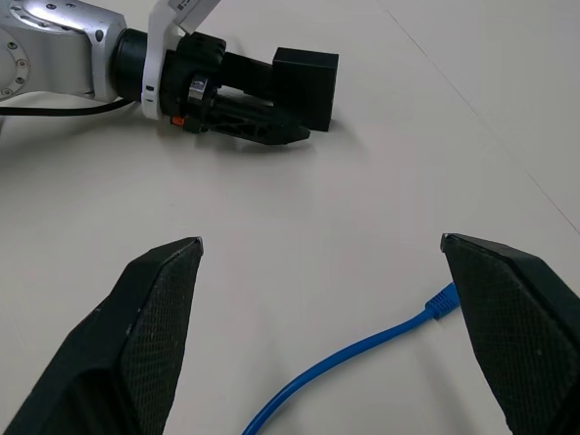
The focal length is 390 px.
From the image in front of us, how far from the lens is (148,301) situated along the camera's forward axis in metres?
0.07

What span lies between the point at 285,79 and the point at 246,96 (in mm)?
31

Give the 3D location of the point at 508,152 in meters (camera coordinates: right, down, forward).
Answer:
(0.167, -0.050, 0.296)

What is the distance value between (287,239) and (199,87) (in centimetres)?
11.4

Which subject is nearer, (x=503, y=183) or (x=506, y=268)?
(x=506, y=268)

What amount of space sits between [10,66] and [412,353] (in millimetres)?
286

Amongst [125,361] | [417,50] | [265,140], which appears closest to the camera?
[125,361]

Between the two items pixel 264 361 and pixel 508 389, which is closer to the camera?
pixel 508 389

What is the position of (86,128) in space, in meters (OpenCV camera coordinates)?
(-0.155, -0.068, 0.296)

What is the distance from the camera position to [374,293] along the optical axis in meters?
0.22

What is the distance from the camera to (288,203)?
0.26 m

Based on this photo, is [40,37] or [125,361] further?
[40,37]

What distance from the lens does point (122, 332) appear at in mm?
62

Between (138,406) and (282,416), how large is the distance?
13.2cm

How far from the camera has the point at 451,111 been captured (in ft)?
1.06

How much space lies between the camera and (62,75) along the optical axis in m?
0.25

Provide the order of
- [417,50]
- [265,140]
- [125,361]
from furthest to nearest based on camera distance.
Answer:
1. [417,50]
2. [265,140]
3. [125,361]

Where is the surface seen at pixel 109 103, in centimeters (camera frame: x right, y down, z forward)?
(-12.9, -8.2, 27.7)

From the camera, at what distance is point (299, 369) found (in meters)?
0.19

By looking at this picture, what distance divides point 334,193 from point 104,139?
0.18 metres

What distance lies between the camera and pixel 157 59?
0.25 metres

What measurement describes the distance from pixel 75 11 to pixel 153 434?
26.7cm

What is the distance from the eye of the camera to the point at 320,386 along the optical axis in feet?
0.61
